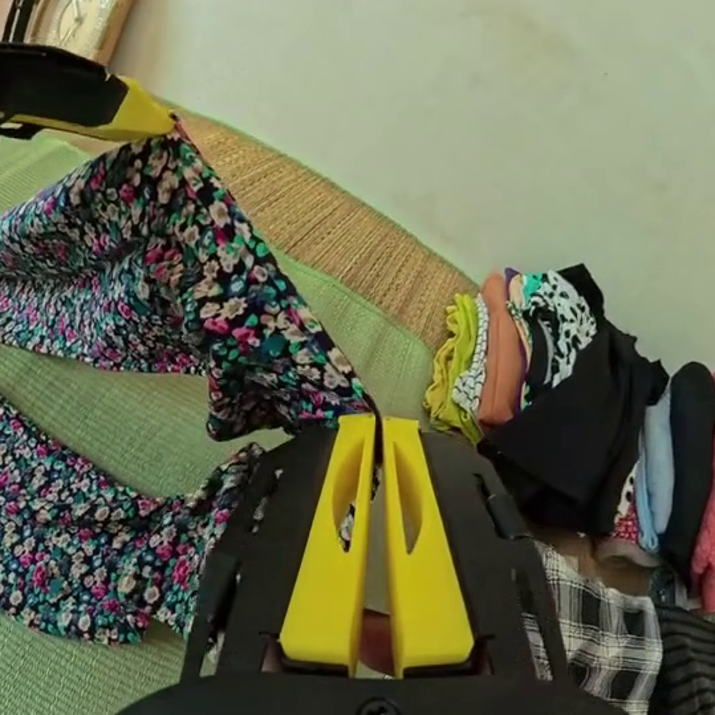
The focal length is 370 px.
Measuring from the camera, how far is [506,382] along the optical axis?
0.431 metres

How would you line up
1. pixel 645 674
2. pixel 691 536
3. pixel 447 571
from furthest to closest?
pixel 691 536 → pixel 645 674 → pixel 447 571

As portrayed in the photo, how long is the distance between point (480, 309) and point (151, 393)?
480mm

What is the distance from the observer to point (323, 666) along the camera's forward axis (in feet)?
0.163

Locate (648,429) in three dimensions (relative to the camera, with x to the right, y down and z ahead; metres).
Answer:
(0.497, 0.100, 0.516)

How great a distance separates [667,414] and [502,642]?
27.74 inches

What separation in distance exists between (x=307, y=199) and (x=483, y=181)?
0.306 meters

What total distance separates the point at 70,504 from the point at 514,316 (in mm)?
563

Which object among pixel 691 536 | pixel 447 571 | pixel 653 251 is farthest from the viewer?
pixel 653 251

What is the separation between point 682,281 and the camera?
0.576 metres

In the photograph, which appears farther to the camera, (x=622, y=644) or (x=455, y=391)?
(x=455, y=391)

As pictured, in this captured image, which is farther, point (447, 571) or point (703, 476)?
point (703, 476)

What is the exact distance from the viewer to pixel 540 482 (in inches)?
13.26

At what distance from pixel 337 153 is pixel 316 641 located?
0.746m

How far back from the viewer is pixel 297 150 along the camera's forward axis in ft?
2.217

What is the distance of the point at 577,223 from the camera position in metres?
0.604

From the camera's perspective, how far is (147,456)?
303 mm

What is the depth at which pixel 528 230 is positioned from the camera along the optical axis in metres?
0.643

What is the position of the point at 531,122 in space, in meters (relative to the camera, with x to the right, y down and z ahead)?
(0.275, -0.403, 0.529)

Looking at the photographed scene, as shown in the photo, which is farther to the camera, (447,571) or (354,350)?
(354,350)

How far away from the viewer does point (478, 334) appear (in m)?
0.539

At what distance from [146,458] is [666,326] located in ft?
3.041

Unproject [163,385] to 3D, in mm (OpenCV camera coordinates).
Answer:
(-194, 21, 349)
